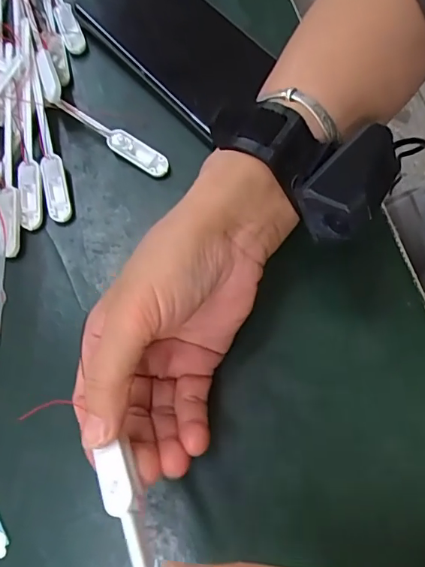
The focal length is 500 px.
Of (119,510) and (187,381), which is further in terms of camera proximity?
(187,381)

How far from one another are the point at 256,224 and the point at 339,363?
0.10m

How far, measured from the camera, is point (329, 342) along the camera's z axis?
283mm

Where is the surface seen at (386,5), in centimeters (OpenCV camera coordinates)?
(9.8, -15.7, 28.1)

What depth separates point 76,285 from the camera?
308mm

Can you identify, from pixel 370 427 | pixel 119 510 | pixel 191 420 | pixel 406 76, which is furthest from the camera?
pixel 406 76

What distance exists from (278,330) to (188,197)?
97 mm

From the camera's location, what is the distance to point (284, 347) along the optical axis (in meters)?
0.28

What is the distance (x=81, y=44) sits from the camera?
35.9 centimetres

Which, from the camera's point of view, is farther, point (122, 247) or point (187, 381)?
point (122, 247)

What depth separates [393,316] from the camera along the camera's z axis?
0.29 m

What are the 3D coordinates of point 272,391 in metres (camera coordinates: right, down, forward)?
(0.034, 0.060, 0.274)

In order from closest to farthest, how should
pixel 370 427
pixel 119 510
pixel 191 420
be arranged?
1. pixel 119 510
2. pixel 191 420
3. pixel 370 427

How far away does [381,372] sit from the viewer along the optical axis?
0.28m

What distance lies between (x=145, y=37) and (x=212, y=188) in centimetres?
19.9

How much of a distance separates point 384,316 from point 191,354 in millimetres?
114

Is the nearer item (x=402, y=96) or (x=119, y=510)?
(x=119, y=510)

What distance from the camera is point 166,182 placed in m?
0.33

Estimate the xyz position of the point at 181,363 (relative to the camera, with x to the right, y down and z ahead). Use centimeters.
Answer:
(-1.7, 4.3, 26.7)

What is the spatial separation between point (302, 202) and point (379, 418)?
4.99 inches

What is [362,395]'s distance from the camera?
27.3 cm

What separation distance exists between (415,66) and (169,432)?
0.828 feet

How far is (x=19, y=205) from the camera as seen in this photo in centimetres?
31.8
